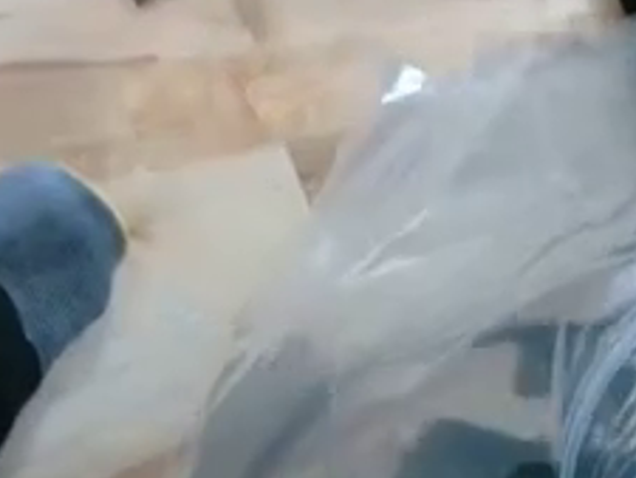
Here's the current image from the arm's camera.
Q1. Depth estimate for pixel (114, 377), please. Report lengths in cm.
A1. 34.8 centimeters

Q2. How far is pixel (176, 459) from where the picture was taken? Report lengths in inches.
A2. 13.8 inches

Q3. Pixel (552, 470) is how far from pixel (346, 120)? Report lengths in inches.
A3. 14.3 inches

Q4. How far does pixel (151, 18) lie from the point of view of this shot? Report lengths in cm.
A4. 40.1 centimeters

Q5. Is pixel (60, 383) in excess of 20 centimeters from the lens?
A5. yes

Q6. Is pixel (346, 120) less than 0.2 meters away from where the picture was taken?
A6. no

